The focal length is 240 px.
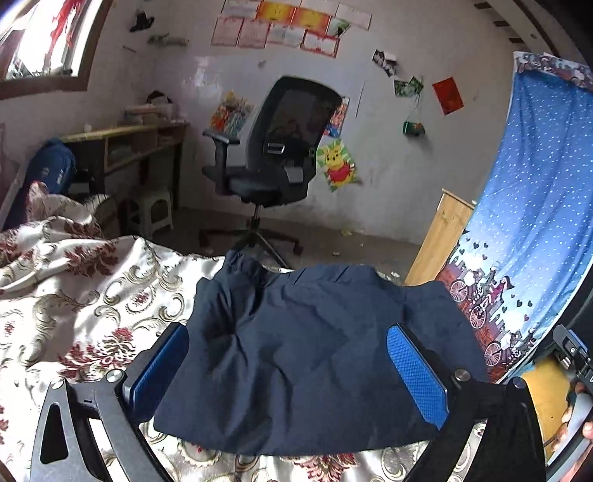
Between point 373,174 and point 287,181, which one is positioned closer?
point 287,181

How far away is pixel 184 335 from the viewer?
9.9cm

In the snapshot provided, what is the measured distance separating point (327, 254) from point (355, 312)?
4.579ft

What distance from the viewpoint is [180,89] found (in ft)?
4.610

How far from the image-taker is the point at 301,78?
0.783 m

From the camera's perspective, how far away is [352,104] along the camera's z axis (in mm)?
1641

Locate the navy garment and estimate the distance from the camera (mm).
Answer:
[303, 359], 255 mm

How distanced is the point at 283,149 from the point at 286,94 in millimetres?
259

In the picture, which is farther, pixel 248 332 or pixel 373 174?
pixel 373 174

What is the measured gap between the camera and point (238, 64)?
4.575 feet

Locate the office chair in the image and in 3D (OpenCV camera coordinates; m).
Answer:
(273, 157), at (-0.098, -0.361, 0.989)

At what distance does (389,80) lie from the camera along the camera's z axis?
154.6 centimetres

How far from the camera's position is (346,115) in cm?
168.7

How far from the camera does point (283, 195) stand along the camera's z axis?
1.082 m

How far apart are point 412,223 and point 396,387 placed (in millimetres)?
2250

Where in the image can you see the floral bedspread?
(59, 305)

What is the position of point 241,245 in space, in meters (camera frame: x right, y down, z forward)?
(-0.296, 0.021, 1.264)

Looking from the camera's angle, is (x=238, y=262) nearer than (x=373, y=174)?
Yes

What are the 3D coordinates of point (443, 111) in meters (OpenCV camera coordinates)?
(1.364, -1.221, 1.671)

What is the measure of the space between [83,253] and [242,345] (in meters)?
0.399
